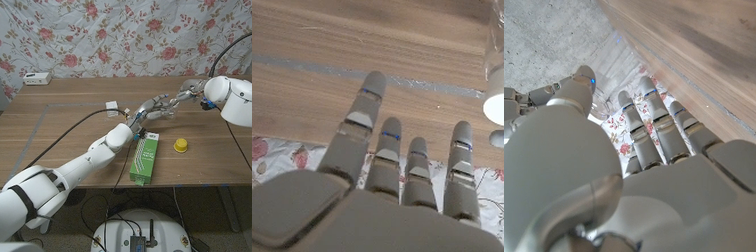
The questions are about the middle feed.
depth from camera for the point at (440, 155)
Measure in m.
0.557 meters
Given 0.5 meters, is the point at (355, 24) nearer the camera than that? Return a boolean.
true
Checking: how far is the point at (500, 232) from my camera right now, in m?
0.511 meters
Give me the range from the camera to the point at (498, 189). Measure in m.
0.549 meters
